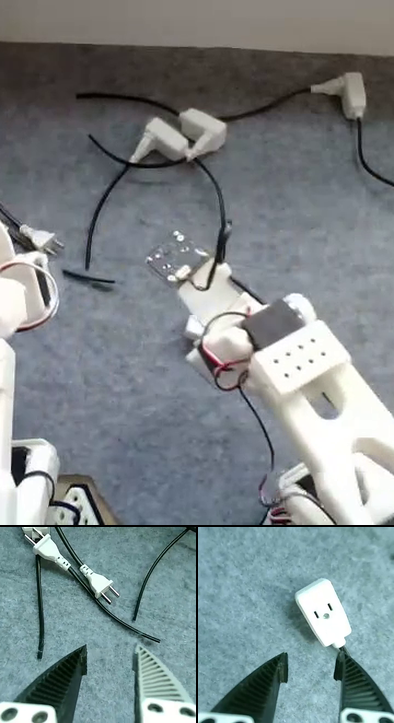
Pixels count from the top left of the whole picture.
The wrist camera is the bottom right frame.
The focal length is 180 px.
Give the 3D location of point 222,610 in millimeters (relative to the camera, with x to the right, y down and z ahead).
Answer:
(-62, -13, 160)

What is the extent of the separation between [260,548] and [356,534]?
7.9 cm

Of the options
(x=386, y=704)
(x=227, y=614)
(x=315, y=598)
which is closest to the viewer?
(x=386, y=704)

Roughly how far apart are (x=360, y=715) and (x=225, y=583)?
137 millimetres

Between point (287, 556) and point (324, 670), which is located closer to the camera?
point (287, 556)

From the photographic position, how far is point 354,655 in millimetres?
173

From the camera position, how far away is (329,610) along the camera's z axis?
140 millimetres

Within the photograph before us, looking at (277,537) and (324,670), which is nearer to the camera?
(277,537)

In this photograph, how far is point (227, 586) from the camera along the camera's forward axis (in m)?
0.16

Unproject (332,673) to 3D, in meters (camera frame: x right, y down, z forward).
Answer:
(0.035, 0.046, 0.175)

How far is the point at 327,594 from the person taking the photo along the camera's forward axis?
137mm

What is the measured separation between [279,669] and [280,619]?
0.204 ft

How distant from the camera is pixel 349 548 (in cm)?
15.4

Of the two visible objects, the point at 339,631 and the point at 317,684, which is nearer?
the point at 339,631

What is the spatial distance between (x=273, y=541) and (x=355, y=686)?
12.5 centimetres

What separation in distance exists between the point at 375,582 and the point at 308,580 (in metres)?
0.06

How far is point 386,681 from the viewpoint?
0.18 metres

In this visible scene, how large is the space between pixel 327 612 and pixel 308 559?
0.05m

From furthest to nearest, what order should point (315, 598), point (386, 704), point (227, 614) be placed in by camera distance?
point (227, 614)
point (315, 598)
point (386, 704)

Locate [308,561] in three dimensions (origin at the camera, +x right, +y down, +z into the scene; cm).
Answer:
(1.0, -5.3, 15.4)

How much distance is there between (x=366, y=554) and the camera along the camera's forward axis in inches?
6.10

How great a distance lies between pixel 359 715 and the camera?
0.243ft

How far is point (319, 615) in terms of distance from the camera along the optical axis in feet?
0.46
